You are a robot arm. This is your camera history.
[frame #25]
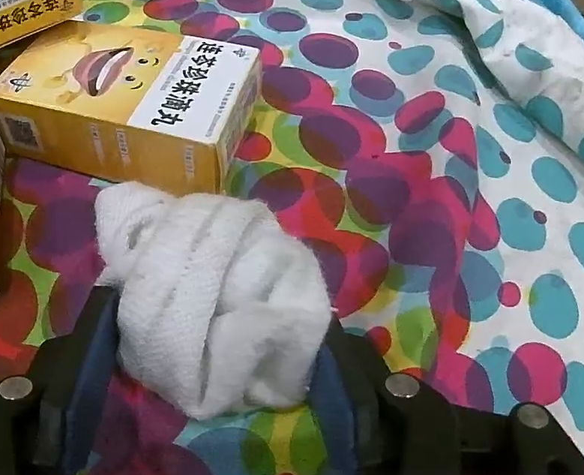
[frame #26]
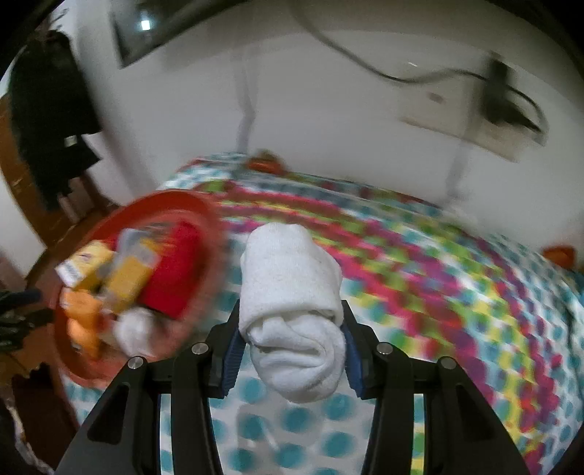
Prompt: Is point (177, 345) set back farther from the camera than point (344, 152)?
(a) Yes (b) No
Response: b

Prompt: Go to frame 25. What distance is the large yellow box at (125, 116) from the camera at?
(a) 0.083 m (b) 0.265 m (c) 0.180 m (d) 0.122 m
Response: d

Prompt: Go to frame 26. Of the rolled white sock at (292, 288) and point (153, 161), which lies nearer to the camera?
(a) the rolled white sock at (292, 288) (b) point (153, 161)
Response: a

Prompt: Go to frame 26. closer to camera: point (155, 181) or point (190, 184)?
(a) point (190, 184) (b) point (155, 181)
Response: a

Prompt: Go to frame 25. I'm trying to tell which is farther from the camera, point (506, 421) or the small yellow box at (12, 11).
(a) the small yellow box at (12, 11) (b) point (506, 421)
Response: a

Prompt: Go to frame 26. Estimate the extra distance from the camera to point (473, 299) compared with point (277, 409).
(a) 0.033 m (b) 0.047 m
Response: a

